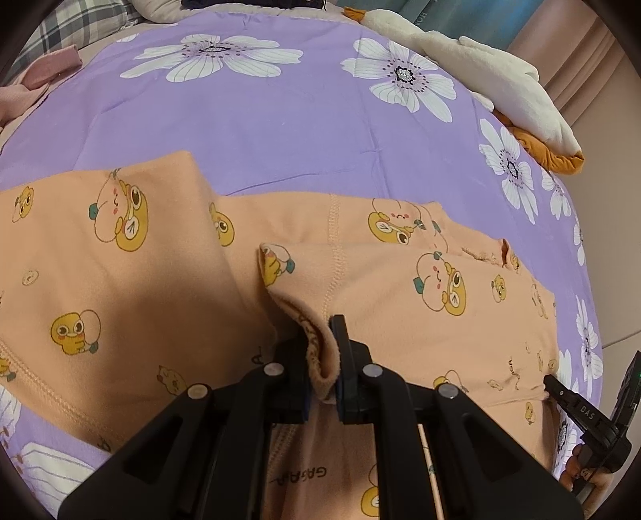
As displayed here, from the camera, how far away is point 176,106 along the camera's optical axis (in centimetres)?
14.6

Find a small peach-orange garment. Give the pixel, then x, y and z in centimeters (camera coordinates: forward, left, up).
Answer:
(132, 279), at (8.3, 8.1, -0.8)

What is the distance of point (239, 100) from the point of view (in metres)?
0.176

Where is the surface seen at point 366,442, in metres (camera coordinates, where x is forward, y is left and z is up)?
(0.086, -0.020, -0.081)

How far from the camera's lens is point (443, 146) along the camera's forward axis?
0.918 ft

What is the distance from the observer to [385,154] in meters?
0.209

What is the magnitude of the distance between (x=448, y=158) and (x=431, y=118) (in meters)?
0.101

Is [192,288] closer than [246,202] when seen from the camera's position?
Yes

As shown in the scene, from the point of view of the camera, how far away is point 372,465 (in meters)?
0.081

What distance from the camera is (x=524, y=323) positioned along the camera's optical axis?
171mm

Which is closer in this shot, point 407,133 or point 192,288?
point 192,288

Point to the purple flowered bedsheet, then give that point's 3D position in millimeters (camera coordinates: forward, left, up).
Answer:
(248, 120), at (165, 58, 111)

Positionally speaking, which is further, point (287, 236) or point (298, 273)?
point (287, 236)

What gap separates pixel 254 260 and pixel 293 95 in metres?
0.197

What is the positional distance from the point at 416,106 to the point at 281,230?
1.119 feet

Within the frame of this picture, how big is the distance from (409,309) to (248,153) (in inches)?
5.49

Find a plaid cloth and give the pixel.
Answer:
[68, 19]

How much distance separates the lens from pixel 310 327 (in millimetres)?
88

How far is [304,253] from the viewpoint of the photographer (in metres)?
0.104

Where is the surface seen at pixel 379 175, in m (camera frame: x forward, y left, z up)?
(0.187, -0.047, 0.070)
